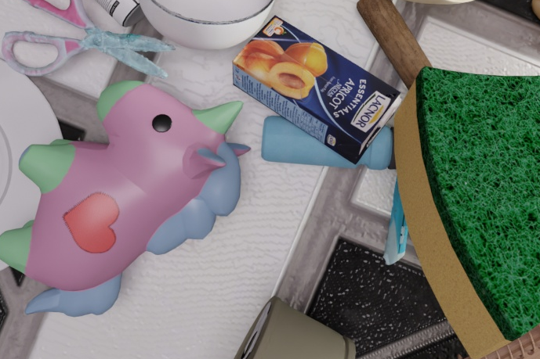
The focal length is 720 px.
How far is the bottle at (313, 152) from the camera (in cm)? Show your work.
Endpoints: (261, 138), (393, 150)
True size ≈ 11.3 cm
Size in the image = √((393 - 261)² + (150 - 138)²) = 133 px
Distance from the camera = focal length · true size / size in the image = 720 · 11.3 / 133 = 61.2 cm
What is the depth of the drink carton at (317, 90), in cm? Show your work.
Endpoints: (253, 37), (389, 127)
True size ≈ 13.5 cm
Size in the image = √((389 - 253)² + (127 - 37)²) = 163 px
Distance from the camera = focal length · true size / size in the image = 720 · 13.5 / 163 = 59.6 cm
